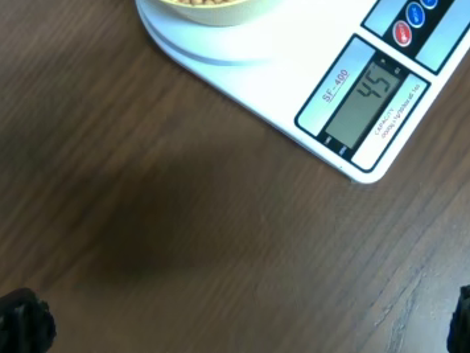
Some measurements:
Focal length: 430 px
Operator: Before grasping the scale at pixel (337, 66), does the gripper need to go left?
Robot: No.
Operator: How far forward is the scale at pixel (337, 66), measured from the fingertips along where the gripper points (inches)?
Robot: 7.4 in.
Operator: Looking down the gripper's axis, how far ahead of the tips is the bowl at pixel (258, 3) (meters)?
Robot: 0.162 m.
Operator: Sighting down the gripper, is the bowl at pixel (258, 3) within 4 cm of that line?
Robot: No.
